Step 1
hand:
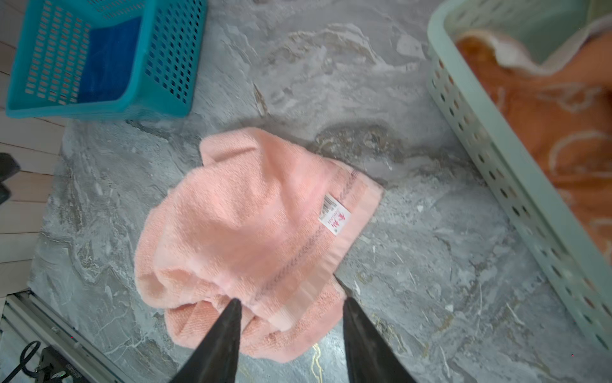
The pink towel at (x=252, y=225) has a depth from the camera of 230 mm.
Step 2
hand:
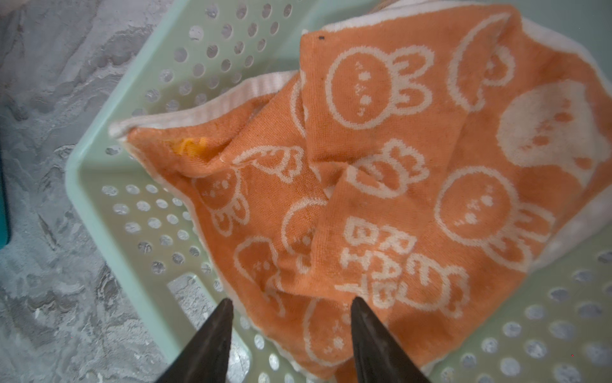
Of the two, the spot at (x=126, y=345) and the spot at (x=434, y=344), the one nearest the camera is the spot at (x=434, y=344).
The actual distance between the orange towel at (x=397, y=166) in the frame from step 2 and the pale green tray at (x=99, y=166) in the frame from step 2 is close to 193 mm.
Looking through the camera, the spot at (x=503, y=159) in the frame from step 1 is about 127 mm away.
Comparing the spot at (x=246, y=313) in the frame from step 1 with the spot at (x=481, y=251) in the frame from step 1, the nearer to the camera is the spot at (x=481, y=251) in the frame from step 1.
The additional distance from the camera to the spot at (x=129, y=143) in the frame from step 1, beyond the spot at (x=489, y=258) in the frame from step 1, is 207 mm.
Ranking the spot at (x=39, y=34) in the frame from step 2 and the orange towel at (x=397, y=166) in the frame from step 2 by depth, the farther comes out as the spot at (x=39, y=34) in the frame from step 2.
